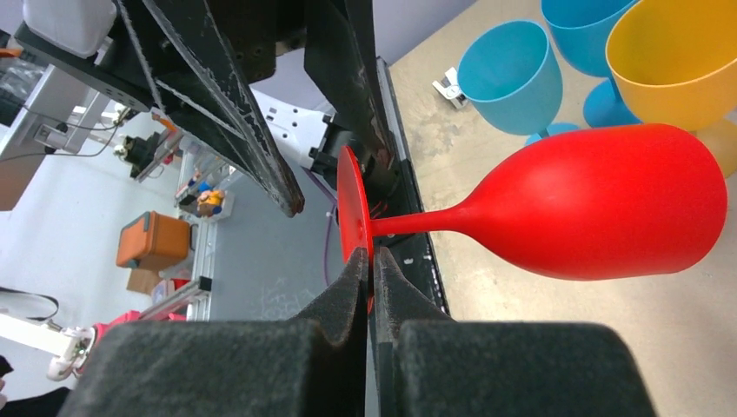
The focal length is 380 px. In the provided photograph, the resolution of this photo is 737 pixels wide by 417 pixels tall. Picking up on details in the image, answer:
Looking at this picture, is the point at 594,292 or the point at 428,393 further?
the point at 594,292

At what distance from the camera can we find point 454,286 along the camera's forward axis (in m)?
0.456

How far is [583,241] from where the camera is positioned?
0.164 metres

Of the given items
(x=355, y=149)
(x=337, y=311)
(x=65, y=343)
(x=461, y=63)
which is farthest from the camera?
(x=65, y=343)

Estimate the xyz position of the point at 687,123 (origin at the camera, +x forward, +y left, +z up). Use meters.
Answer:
(0.266, -0.223, 0.065)

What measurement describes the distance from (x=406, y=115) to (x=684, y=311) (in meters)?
0.446

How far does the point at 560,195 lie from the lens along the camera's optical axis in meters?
0.161

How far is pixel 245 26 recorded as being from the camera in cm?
16.9

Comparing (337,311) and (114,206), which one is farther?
(114,206)

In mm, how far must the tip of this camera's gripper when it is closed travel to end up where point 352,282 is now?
48

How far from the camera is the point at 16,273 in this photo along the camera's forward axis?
2027mm

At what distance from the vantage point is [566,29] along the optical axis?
0.293 m

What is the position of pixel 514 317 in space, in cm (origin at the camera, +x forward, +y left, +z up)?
(39.8, -14.7, -10.9)

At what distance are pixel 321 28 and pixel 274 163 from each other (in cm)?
7.4

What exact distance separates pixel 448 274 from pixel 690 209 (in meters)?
0.315

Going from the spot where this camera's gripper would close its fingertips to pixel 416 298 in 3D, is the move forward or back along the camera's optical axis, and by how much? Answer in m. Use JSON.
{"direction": "back", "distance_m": 0.057}

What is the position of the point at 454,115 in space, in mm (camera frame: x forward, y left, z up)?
(558, -116, 146)

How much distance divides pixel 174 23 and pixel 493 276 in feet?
1.282

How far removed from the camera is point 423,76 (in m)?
0.632

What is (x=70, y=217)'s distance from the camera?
2.321 m

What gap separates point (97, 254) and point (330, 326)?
2871 millimetres

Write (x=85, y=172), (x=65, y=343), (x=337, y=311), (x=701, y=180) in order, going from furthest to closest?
(x=85, y=172), (x=65, y=343), (x=701, y=180), (x=337, y=311)

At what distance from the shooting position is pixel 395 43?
704 millimetres

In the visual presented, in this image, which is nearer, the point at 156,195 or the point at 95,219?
the point at 95,219

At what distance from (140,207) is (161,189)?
0.231m

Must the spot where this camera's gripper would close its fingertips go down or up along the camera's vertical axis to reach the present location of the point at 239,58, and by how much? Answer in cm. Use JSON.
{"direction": "up", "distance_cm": 9.0}

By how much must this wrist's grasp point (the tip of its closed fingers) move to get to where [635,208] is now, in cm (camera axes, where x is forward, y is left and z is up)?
(1.0, -11.3, 1.8)
